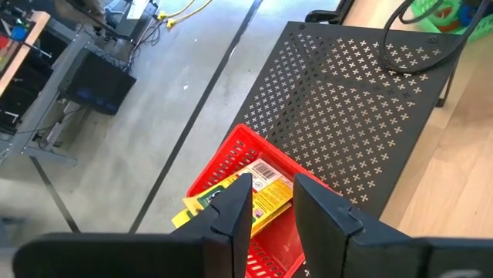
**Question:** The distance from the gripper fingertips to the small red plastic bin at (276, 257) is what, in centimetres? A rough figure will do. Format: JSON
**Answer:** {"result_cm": 22}

